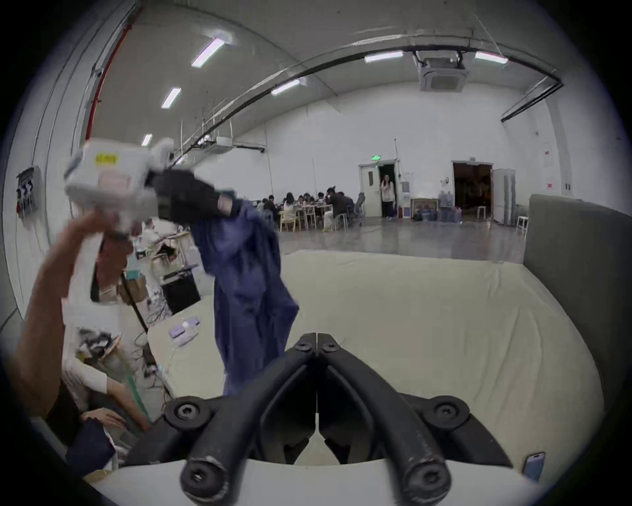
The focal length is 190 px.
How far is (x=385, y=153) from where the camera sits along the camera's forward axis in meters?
5.905

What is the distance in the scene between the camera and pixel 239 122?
7011mm

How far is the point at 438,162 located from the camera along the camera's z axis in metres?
5.096

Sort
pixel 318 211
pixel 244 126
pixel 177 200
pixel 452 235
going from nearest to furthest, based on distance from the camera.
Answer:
1. pixel 177 200
2. pixel 452 235
3. pixel 318 211
4. pixel 244 126

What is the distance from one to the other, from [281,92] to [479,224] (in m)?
8.287

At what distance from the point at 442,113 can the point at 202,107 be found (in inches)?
339.71

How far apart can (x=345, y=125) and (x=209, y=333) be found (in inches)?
307.79

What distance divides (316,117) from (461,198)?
21.530ft

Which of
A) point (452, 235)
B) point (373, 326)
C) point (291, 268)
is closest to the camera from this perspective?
point (373, 326)

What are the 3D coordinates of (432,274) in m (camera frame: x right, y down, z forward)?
(0.696, 0.126, 0.974)

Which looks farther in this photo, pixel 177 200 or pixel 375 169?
pixel 375 169

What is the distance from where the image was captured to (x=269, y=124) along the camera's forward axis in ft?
24.937

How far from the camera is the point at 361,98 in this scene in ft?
17.719

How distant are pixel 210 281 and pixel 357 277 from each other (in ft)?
8.534

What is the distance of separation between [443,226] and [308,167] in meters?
5.743

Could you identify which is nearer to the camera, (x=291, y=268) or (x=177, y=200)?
(x=177, y=200)

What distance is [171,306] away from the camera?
4.872 ft

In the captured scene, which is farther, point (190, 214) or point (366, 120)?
point (366, 120)

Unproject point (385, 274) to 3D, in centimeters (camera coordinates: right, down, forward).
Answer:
(42.0, 12.7, 107.9)

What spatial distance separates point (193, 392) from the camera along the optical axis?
390mm

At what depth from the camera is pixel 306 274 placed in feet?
4.027

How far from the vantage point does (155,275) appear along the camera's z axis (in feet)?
10.253

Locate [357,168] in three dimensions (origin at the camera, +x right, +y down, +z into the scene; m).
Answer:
(1.597, -3.243, 6.601)
